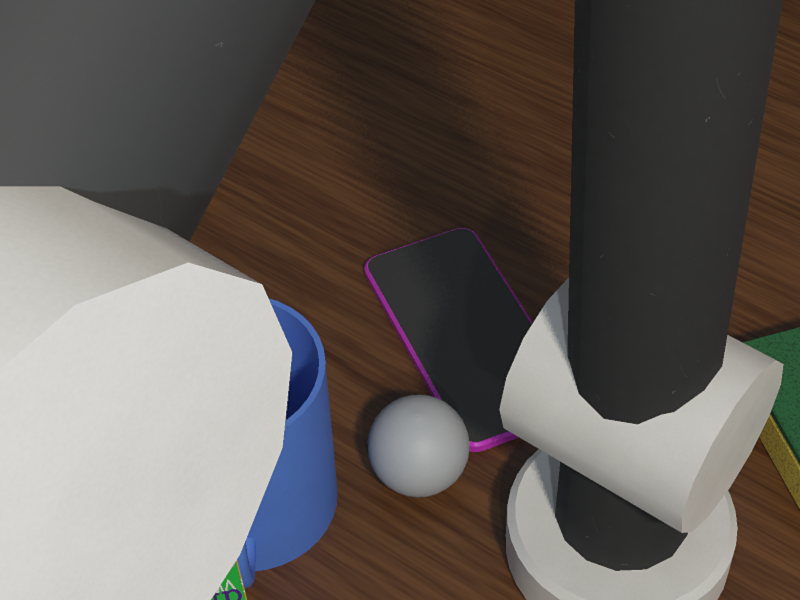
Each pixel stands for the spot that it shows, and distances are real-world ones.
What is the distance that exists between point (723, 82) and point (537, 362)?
21.3 cm

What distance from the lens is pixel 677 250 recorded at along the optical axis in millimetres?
570

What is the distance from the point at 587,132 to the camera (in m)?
0.543

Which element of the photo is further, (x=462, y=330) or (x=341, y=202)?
(x=341, y=202)

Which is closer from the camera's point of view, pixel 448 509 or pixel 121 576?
pixel 121 576

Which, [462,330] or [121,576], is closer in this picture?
[121,576]

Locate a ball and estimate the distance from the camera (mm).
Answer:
[418, 445], 797 mm

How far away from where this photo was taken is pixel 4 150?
19.9 centimetres

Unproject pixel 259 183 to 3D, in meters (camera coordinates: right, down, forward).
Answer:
(-0.089, -0.074, 0.989)

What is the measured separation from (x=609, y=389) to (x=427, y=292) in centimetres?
27.6

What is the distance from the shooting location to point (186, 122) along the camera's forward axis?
216mm

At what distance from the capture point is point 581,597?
754 millimetres

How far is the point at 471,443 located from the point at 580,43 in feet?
1.200

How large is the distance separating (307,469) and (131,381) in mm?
574

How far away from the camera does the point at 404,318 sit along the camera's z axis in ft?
2.967

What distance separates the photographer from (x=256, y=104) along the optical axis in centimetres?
23.5

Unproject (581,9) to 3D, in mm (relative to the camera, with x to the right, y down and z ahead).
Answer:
(59, -95, 508)

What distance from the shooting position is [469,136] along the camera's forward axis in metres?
1.013
